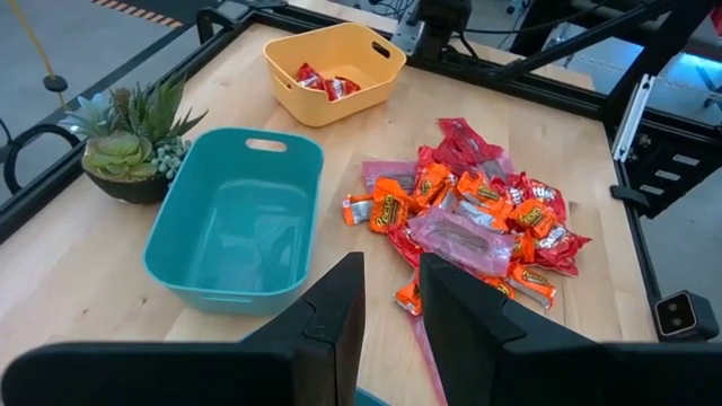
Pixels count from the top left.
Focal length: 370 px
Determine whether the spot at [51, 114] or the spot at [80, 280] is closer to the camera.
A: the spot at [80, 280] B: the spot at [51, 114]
A: the spot at [80, 280]
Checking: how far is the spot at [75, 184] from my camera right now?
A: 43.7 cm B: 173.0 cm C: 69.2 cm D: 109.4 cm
A: 43.7 cm
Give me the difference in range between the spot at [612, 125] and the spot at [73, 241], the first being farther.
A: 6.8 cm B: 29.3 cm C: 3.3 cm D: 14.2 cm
B: 29.3 cm
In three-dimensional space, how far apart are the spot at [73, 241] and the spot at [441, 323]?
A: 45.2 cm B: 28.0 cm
A: 45.2 cm
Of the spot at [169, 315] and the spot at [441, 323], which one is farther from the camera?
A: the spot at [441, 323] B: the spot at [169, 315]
B: the spot at [169, 315]
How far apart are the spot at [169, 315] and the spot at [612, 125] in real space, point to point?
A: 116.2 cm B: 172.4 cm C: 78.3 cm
C: 78.3 cm
